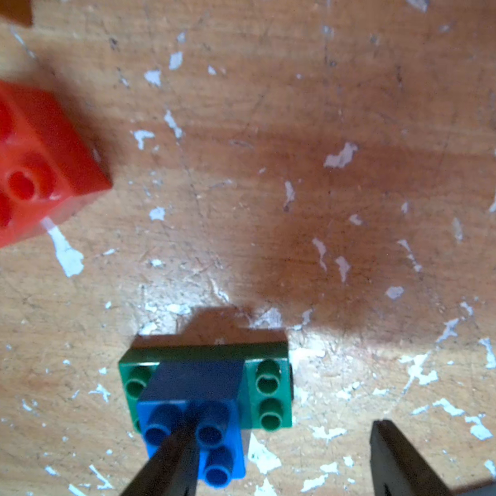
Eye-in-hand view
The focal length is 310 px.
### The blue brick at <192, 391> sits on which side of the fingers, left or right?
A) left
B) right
A)

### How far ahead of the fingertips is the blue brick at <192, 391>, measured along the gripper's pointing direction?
0.8 centimetres

